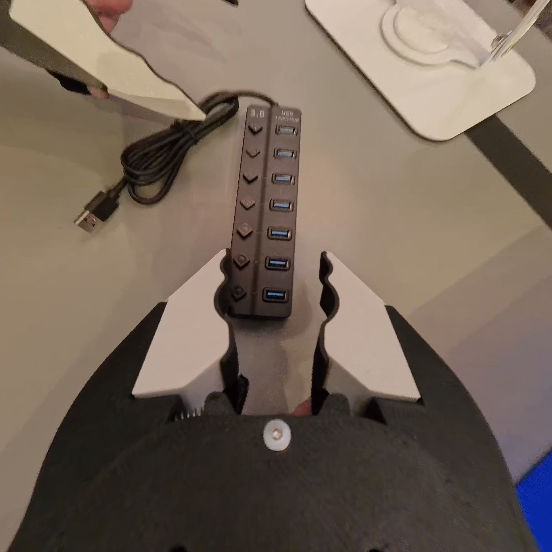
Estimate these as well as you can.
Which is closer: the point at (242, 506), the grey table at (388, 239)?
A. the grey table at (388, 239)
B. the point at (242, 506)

B

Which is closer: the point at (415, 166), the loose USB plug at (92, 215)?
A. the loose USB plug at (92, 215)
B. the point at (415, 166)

A

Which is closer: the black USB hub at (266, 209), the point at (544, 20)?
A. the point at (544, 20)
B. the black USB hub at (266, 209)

B

